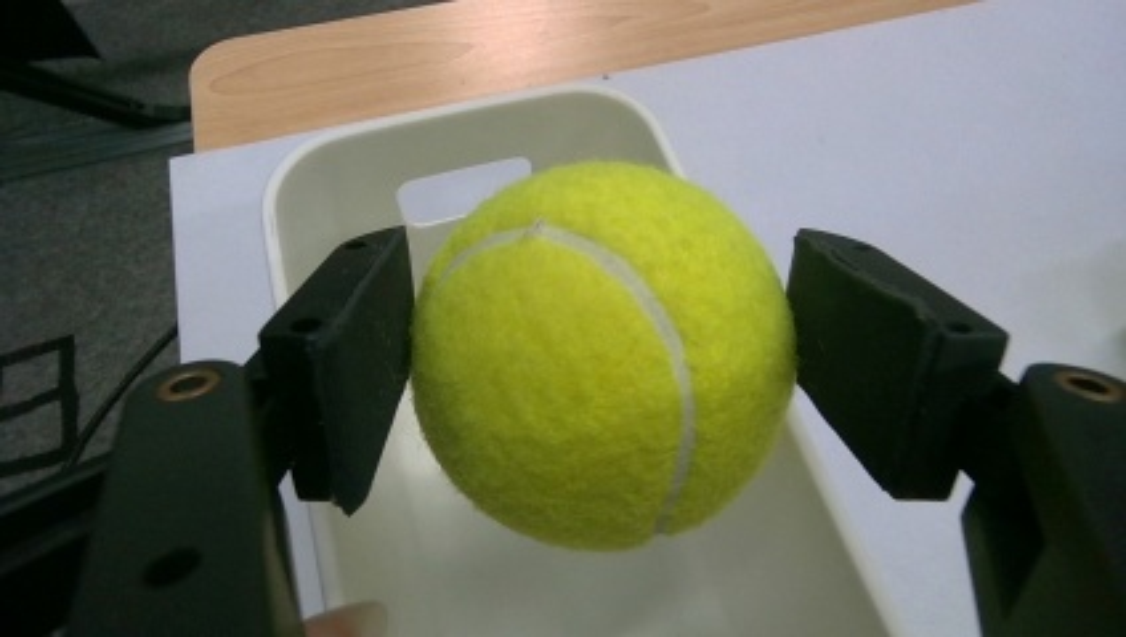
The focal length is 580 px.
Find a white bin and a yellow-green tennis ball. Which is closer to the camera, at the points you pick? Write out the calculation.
White bin: pixel (479, 593), depth ~ 18.7 cm
Yellow-green tennis ball: pixel (604, 325), depth ~ 8.3 cm
Depths: 8.3 < 18.7
Closer: yellow-green tennis ball
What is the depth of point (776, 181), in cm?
26.1
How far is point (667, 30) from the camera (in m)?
0.333
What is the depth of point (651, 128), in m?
0.144
